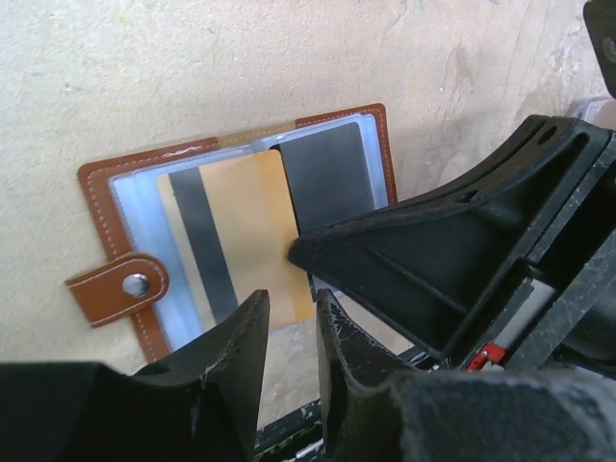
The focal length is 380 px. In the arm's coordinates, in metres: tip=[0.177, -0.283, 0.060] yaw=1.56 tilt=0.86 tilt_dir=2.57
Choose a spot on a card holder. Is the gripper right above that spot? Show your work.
Card holder: at (102, 197)
Where the gripper would land: (251, 276)
Offset right in the image: about -0.061 m
Offset up in the image: about 0.038 m
Image right, in the arm's axes = (cos(yaw), sin(yaw)) = (cos(1.56), sin(1.56)) = (0.011, 1.000)
Image up, in the arm's axes = (-sin(yaw), cos(yaw)) = (-1.000, 0.011)
Move = offset right * image right + offset up * image up = -0.061 * (0.011, 1.000) + 0.038 * (-1.000, 0.011) = (-0.039, -0.061) m
New position = tip + move = (0.177, -0.283) + (-0.039, -0.061) = (0.138, -0.344) m
Distance to move = sqrt((-0.039)^2 + (-0.061)^2) = 0.072 m
Lined up (within 0.02 m)? 0.072 >= 0.02, so no
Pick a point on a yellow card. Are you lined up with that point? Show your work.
Yellow card: at (246, 217)
Where the gripper would land: (251, 276)
Offset right in the image: about -0.003 m
Offset up in the image: about 0.029 m
Image right, in the arm's axes = (cos(yaw), sin(yaw)) = (cos(1.56), sin(1.56)) = (0.011, 1.000)
Image up, in the arm's axes = (-sin(yaw), cos(yaw)) = (-1.000, 0.011)
Move = offset right * image right + offset up * image up = -0.003 * (0.011, 1.000) + 0.029 * (-1.000, 0.011) = (-0.029, -0.003) m
New position = tip + move = (0.177, -0.283) + (-0.029, -0.003) = (0.148, -0.286) m
Distance to move = sqrt((-0.029)^2 + (-0.003)^2) = 0.029 m
Lined up (within 0.02 m)? 0.029 >= 0.02, so no
